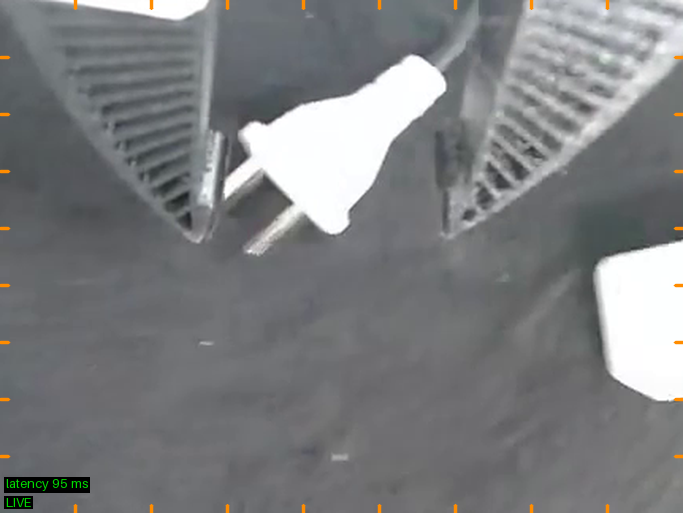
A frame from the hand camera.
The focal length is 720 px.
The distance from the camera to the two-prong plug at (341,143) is 14 centimeters.
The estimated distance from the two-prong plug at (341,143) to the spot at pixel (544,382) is 7 centimeters.
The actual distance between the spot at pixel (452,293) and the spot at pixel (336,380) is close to 3 centimeters.
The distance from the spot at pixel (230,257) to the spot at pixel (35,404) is 5 centimeters.
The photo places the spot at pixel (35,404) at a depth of 15 centimeters.
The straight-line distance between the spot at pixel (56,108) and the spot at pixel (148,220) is 3 centimeters.
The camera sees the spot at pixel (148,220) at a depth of 15 centimeters.
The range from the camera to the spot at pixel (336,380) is 15 centimeters.
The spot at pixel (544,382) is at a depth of 16 centimeters.
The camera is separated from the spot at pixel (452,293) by 16 centimeters.
